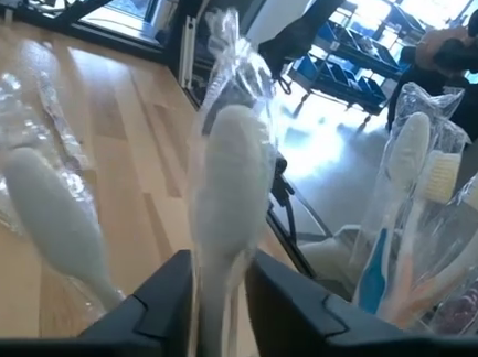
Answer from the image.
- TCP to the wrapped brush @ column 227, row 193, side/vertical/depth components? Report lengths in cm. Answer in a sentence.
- I can touch the wrapped brush @ column 227, row 193 with my fingertips by moving 0.0 centimetres right, 2.4 centimetres up and 0.8 centimetres back.
